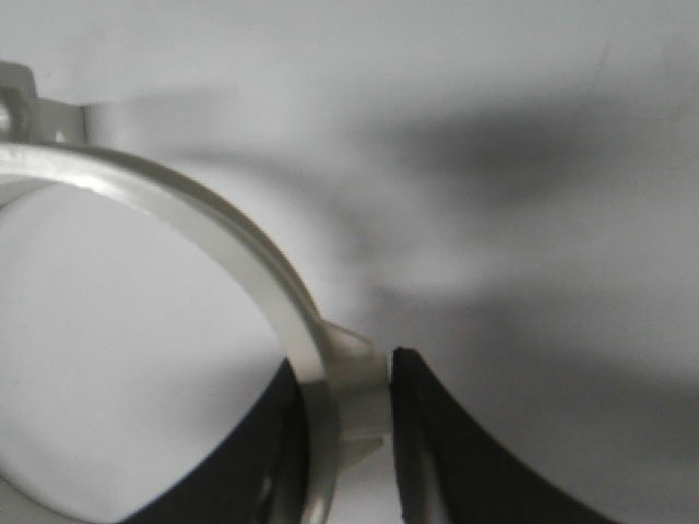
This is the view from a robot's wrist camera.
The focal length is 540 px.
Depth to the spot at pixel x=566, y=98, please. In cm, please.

Estimated at 14.2 cm.

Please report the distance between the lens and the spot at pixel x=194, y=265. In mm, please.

Looks like 157 mm.

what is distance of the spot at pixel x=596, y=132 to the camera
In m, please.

The depth is 0.142 m.

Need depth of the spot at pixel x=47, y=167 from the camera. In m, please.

Roughly 0.093 m from the viewpoint.

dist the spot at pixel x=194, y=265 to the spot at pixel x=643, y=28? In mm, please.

They're about 136 mm apart.

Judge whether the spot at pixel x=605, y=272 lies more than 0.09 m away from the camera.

yep

